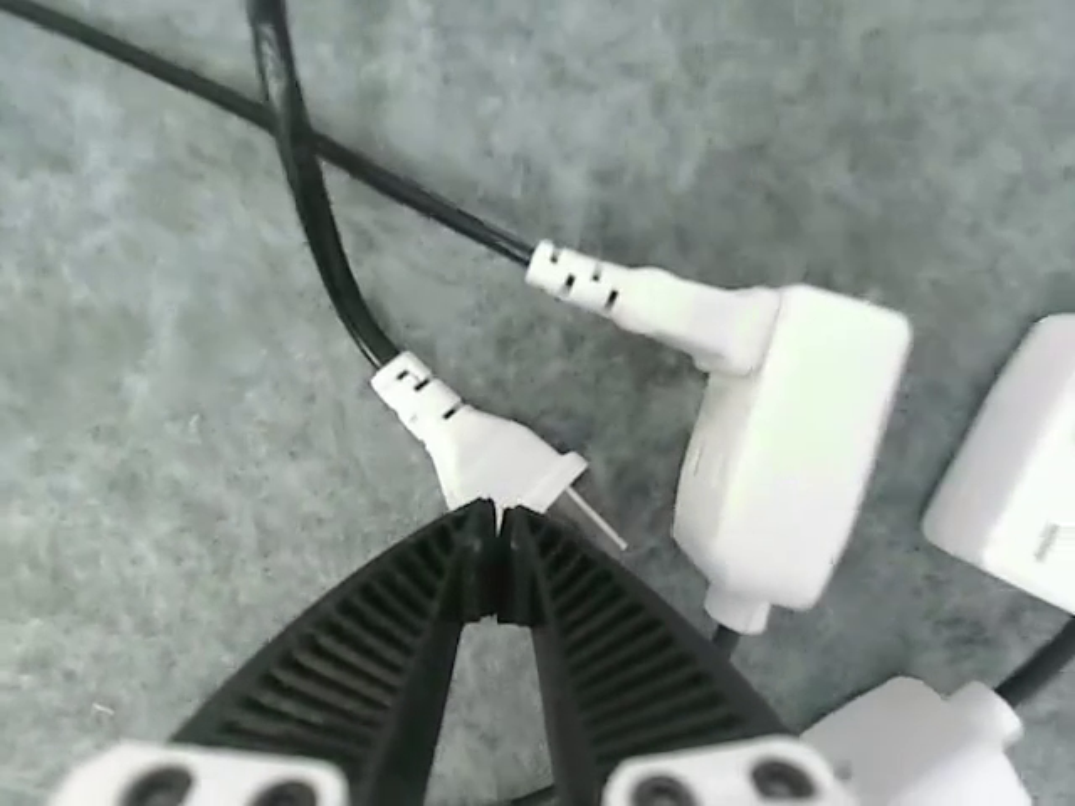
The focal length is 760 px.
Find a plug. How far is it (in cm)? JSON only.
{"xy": [491, 457], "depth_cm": 13.9}
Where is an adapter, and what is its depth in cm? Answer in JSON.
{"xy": [790, 447], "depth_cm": 11.6}
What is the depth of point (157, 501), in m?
0.143
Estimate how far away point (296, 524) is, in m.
0.144
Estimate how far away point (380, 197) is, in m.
0.135
